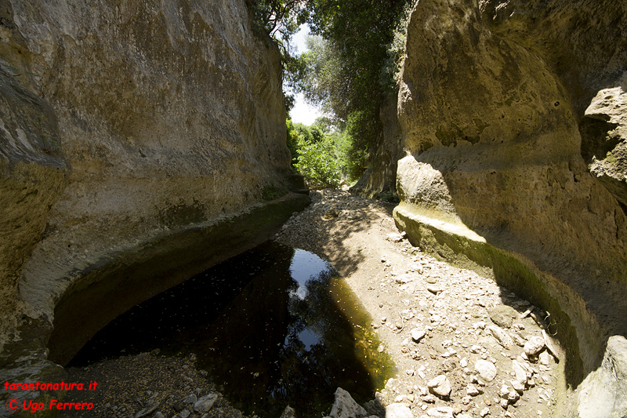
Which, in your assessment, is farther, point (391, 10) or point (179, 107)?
point (391, 10)

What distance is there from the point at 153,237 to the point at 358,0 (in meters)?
9.52

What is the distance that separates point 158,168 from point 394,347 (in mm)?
4970

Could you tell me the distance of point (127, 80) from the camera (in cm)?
464

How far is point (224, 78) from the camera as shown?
717 cm

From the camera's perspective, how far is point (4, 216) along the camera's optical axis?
7.07 ft

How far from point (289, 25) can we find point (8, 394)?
43.1ft

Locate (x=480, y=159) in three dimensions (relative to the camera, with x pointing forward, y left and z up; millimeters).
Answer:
(4438, -2727, 808)

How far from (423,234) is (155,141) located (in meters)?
5.51

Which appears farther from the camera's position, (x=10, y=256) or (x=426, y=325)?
(x=426, y=325)

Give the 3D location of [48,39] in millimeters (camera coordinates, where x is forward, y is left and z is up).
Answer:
(3502, 3428, 2187)

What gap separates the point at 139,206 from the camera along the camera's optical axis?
15.3ft

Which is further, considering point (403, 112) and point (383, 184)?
point (383, 184)

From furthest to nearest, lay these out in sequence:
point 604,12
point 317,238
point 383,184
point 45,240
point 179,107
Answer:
point 383,184 > point 317,238 > point 179,107 > point 45,240 > point 604,12

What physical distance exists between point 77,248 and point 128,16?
13.2ft

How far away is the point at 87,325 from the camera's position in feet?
12.0

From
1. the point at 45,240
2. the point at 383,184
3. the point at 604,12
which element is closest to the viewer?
the point at 604,12

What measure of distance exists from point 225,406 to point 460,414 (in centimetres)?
226

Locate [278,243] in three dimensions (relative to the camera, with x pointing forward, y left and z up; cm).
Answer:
(772, 99, -98)

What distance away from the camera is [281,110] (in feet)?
39.9

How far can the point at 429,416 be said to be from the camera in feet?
8.16

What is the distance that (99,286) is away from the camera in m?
3.79

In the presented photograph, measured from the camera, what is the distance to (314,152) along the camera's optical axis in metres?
13.5
